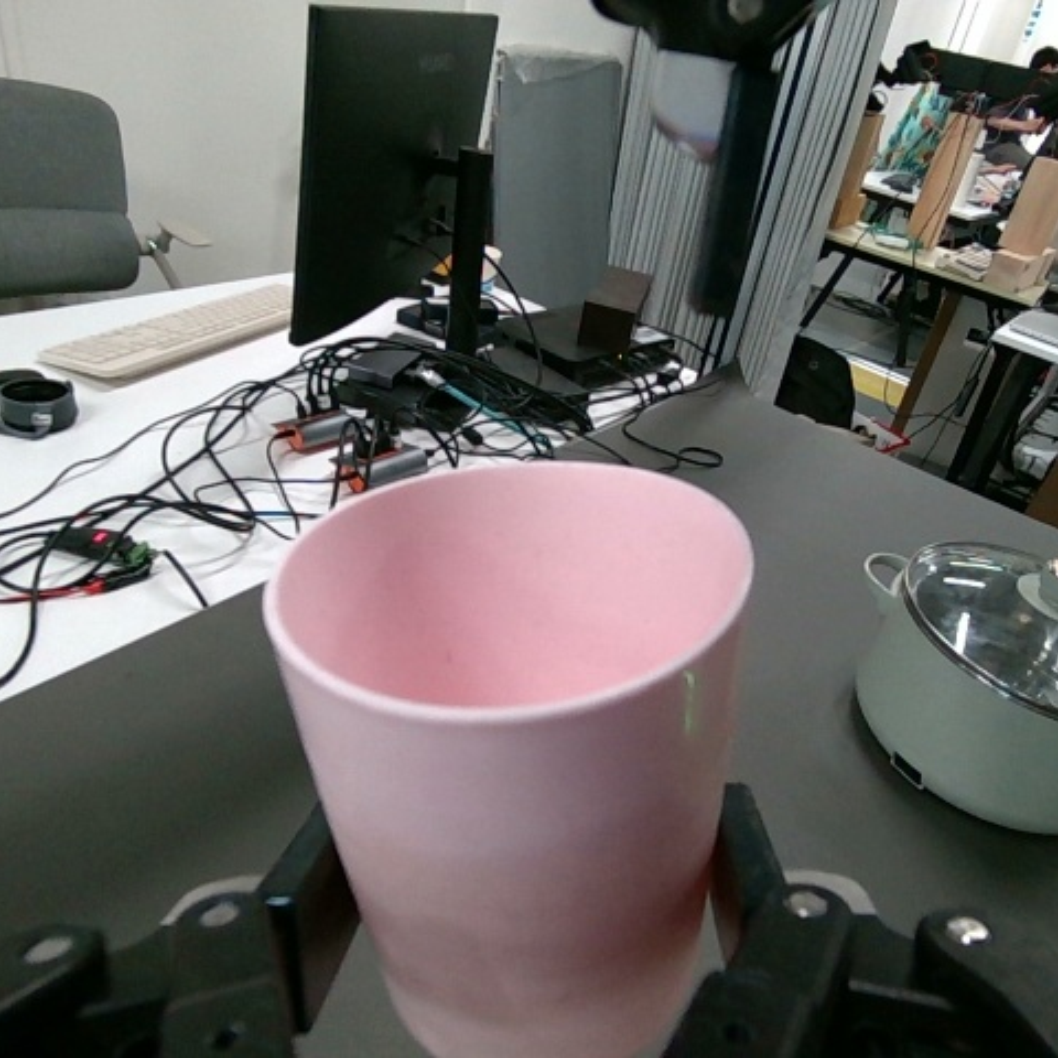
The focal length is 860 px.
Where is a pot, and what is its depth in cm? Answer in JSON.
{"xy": [1023, 695], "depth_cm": 62.5}
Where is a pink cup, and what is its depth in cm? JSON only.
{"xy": [505, 640], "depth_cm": 16.2}
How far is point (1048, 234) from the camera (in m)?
2.31
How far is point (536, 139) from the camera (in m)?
2.23
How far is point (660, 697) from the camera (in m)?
0.10
